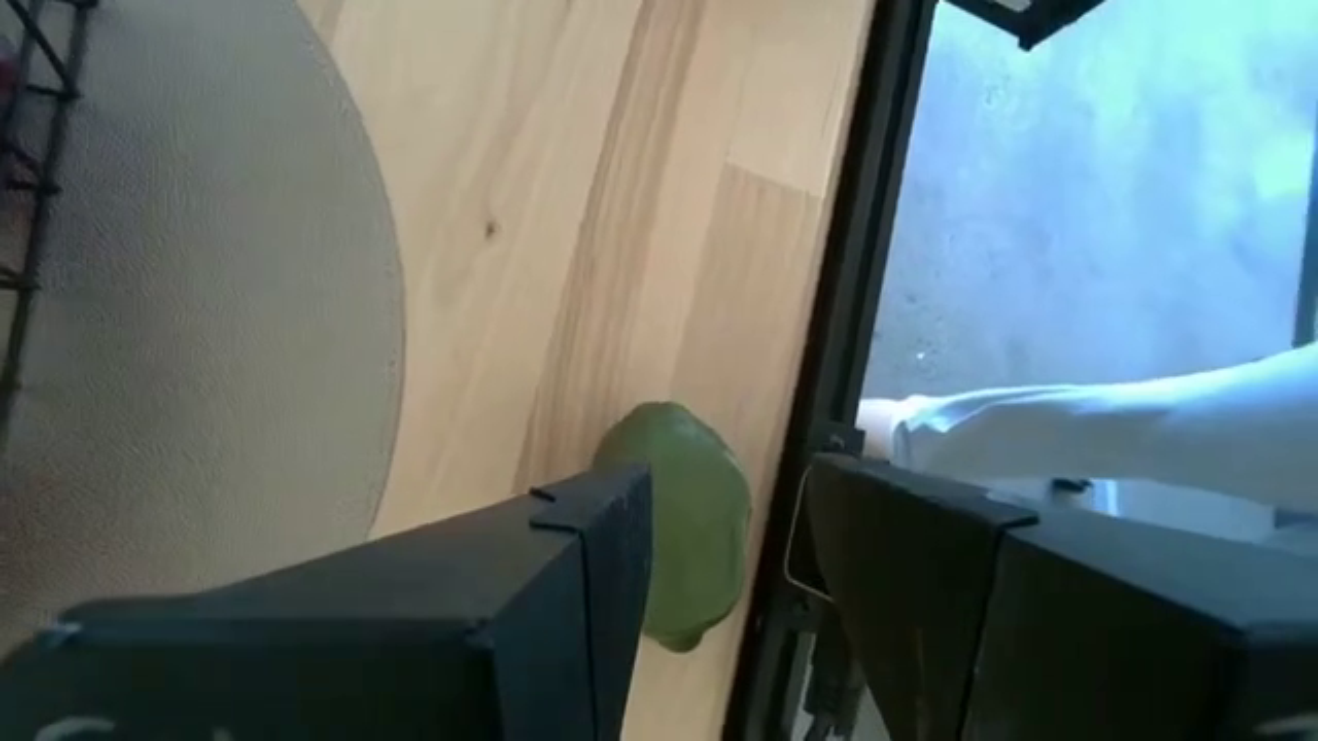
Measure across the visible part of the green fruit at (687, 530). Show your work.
Real size ≈ 7.4 cm
Edge pixels: (647, 401), (716, 623)
Size in the image = √((716 - 647)² + (623 - 401)²) = 232 px
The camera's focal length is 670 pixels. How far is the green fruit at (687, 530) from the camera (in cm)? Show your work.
Distance from the camera = focal length × real size / size in the image = 670 × 7.4 / 232 = 21.4 cm
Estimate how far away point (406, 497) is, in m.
0.219
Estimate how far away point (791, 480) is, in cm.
26.6
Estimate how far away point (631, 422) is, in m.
0.216
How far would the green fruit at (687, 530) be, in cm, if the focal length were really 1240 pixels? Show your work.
Distance from the camera = focal length × real size / size in the image = 1240 × 7.4 / 232 = 39.6 cm
